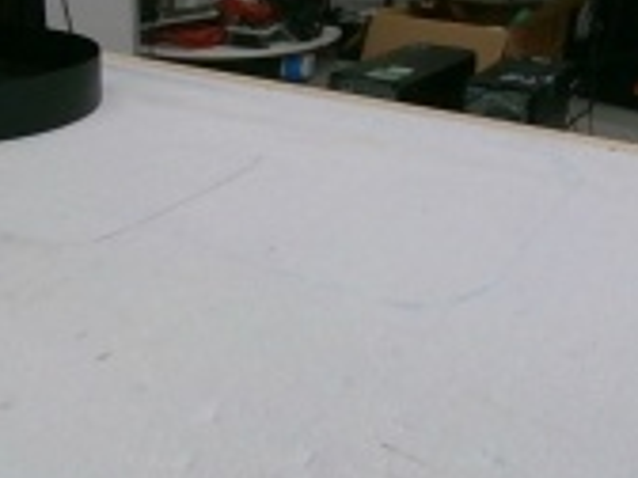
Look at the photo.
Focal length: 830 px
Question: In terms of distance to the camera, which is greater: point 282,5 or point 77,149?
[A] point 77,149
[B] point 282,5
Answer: B

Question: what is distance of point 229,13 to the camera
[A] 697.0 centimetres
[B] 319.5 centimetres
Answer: B

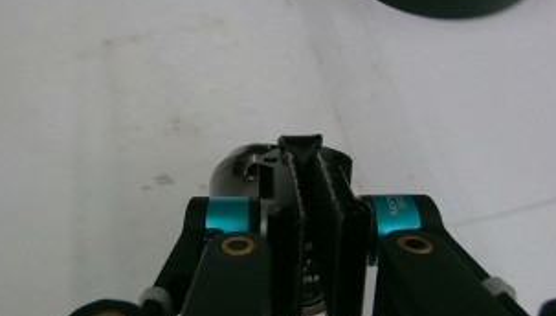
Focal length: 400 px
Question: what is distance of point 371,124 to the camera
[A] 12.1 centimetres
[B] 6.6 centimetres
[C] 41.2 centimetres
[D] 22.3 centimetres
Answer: D

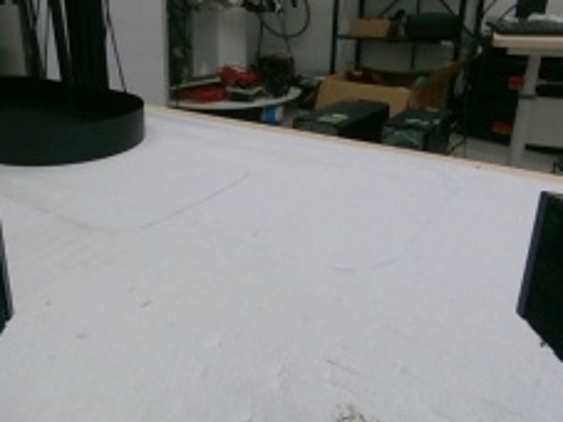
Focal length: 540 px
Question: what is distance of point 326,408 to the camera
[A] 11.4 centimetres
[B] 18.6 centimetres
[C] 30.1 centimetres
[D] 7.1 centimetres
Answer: B

